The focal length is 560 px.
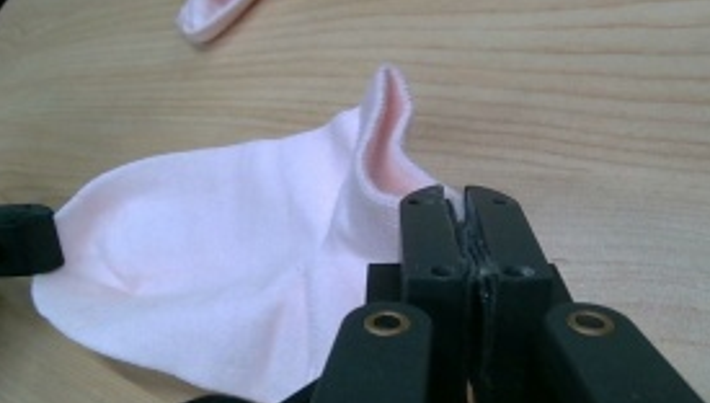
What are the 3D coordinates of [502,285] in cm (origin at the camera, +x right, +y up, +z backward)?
(2.0, -1.1, -7.5)

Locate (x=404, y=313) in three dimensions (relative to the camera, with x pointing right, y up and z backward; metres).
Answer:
(0.007, -0.015, -0.073)

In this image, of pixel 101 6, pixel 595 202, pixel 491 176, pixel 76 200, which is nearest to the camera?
pixel 595 202

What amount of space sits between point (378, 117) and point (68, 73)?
279mm

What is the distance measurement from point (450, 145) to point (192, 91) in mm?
147

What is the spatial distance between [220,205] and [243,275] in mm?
29

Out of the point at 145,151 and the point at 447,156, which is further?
the point at 145,151

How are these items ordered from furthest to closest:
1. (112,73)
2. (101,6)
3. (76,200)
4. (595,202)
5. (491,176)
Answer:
(101,6), (112,73), (76,200), (491,176), (595,202)

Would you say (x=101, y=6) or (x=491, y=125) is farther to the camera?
(x=101, y=6)

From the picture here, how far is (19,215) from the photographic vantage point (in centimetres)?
22.0

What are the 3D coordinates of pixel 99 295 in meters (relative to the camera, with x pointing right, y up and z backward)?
(-0.092, -0.034, -0.213)

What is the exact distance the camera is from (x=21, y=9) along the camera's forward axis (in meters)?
0.477

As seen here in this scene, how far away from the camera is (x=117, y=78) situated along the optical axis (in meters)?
0.319

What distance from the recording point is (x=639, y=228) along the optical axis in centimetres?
12.5

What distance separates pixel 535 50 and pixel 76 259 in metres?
0.185

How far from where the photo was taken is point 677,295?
0.374ft

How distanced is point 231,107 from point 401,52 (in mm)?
82

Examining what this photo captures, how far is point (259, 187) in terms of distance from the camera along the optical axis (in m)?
0.193

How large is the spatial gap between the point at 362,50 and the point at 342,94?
0.020 metres

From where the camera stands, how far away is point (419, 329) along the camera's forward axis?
0.070m

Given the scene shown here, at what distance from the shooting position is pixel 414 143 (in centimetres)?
17.7

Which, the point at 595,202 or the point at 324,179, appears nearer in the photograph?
the point at 595,202

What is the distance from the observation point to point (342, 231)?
0.164m
